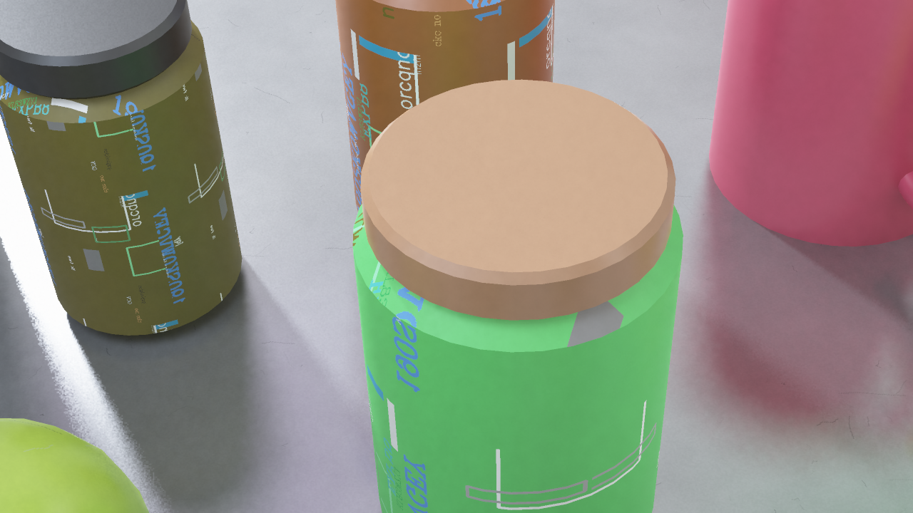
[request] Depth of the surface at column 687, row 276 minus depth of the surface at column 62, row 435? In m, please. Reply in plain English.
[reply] With the surface at column 62, row 435 set to zero depth, the surface at column 687, row 276 sits at 0.129m.
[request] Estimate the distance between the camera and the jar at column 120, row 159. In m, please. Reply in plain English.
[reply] The depth of the jar at column 120, row 159 is 0.416m.
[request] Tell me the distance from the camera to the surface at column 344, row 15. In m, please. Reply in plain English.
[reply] The surface at column 344, row 15 lies at roughly 0.441m from the camera.
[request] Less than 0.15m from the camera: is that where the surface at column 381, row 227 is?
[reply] no
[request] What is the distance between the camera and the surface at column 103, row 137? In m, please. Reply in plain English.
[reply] The surface at column 103, row 137 lies at roughly 0.409m from the camera.
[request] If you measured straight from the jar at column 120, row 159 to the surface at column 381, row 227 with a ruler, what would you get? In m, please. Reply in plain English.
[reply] The estimated distance from the surface at column 381, row 227 to the jar at column 120, row 159 is 0.126m.
